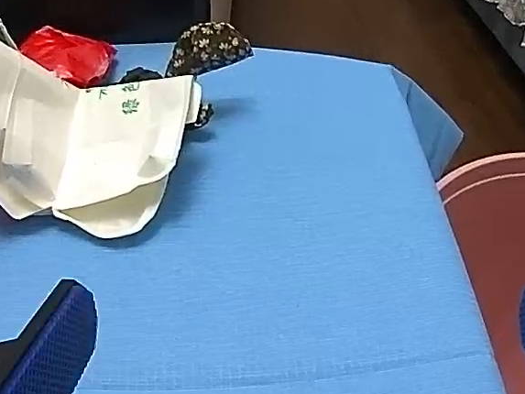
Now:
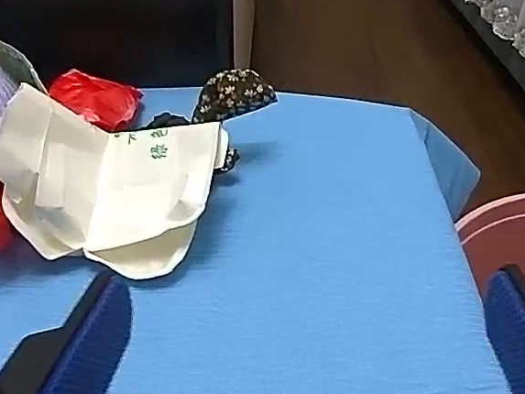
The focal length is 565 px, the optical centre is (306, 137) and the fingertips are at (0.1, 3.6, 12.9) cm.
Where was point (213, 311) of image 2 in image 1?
[184, 272]
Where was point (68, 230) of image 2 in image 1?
[36, 188]
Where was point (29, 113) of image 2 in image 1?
out of view
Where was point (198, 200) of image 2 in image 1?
[169, 155]
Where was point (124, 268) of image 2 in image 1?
[92, 227]
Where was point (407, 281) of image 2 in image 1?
[386, 240]
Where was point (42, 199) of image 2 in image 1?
[10, 156]
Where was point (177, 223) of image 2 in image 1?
[148, 180]
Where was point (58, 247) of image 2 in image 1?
[26, 206]
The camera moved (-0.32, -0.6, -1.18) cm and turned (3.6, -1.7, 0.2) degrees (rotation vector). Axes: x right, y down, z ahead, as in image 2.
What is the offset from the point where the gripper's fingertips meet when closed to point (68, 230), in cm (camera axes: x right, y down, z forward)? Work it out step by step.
Match in image 1: (36, 188)
Lens distortion: too large to triangulate
Depth by eye ≈ 28.4 cm
Right of the camera ≈ -12.9 cm
Down from the camera ≈ 5.1 cm
From the fingertips = (right, down, depth) - fingertips = (-12.9, 5.1, 28.4) - (0.1, 3.6, 12.9) = (-13.0, 1.5, 15.5) cm
Between the fingers? no
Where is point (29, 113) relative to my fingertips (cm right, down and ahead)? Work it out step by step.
Match in image 1: out of view, so can't triangulate
Depth by eye ≈ 27.9 cm
Right of the camera ≈ -15.0 cm
Down from the camera ≈ -1.3 cm
From the fingertips = (right, down, depth) - fingertips = (-15.0, -1.3, 27.9) - (0.1, 3.6, 12.9) = (-15.1, -4.9, 15.0) cm
Between the fingers? no
